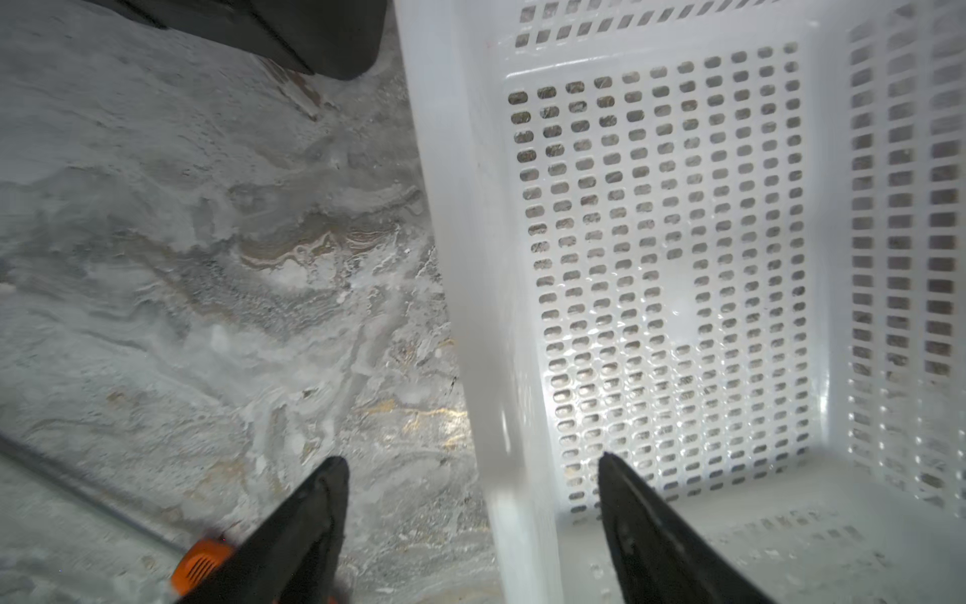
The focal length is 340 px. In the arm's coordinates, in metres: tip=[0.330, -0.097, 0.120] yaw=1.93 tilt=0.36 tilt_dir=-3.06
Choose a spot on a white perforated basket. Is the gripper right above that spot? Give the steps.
White perforated basket: pixel (692, 170)
Where the gripper would land: (457, 351)
Gap right in the image ≈ 0.137 m
Gap up in the image ≈ 0.099 m
Image right, in the arm's axes = (cos(yaw), sin(yaw)) = (cos(1.93), sin(1.93)) = (-0.352, 0.936)
Image up, in the arm's axes = (-sin(yaw), cos(yaw)) = (-0.936, -0.352)
Move = gap right × image right + gap up × image up = 0.137 × (-0.352, 0.936) + 0.099 × (-0.936, -0.352) = (-0.141, 0.093) m
Goal = tip + move = (0.330, -0.097) + (-0.141, 0.093) = (0.189, -0.004) m
Distance to move = √((-0.141)² + 0.093²) = 0.169 m
Lined up (within 0.02 m)? 0.169 ≥ 0.02, so no
